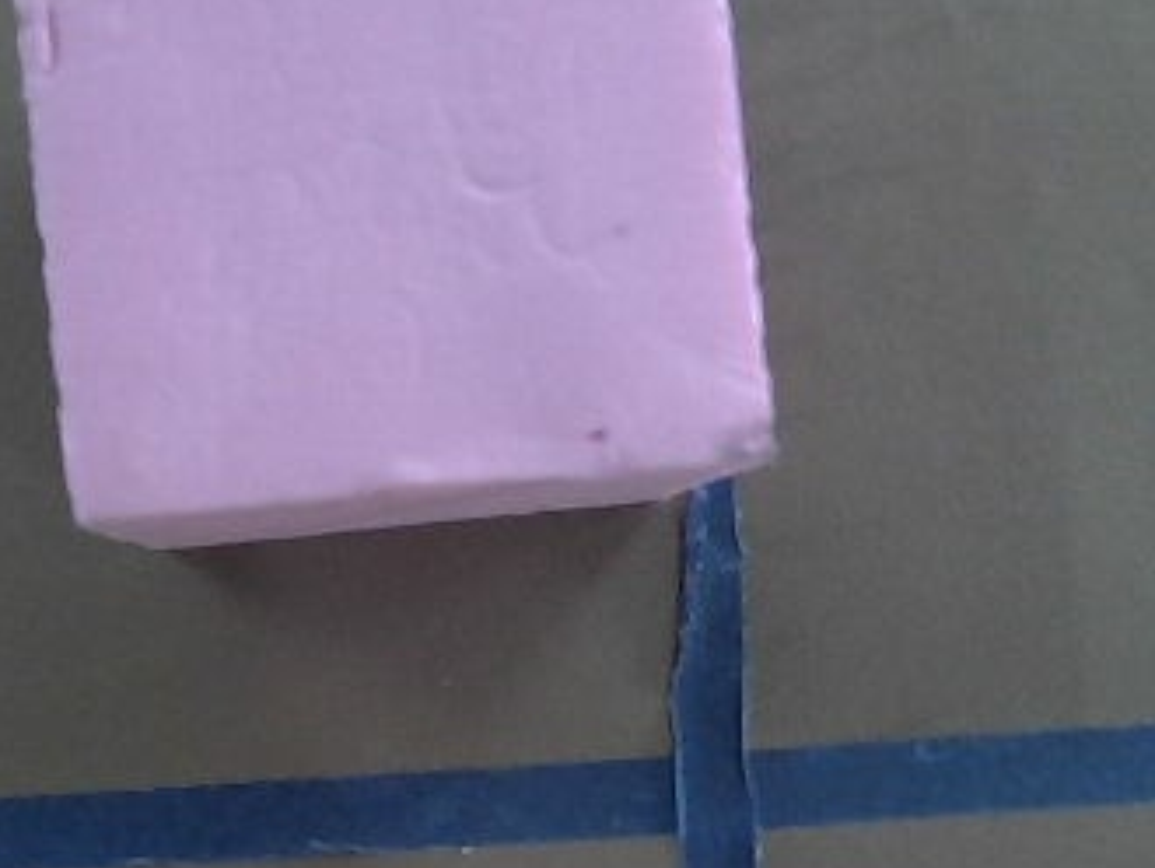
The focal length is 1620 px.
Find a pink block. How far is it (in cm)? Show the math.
Pixel: (390, 127)
Opposite edges: (40, 206), (740, 132)
Size in pixels = √((740 − 40)² + (206 − 132)²) = 704 px
Physical size ≈ 6.2 cm
Distance = focal length × physical size / size in pixels = 1620 × 6.2 / 704 = 14.3 cm
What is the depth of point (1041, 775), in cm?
20.2
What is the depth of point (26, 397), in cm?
20.2
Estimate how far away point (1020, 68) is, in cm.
20.3
